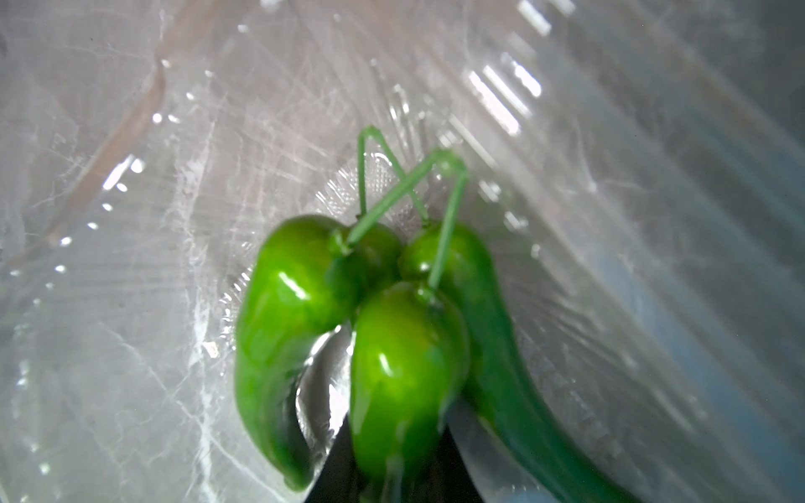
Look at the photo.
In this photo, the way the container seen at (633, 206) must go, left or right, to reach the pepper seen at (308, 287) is left.
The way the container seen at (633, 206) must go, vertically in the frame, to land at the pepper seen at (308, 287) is down.
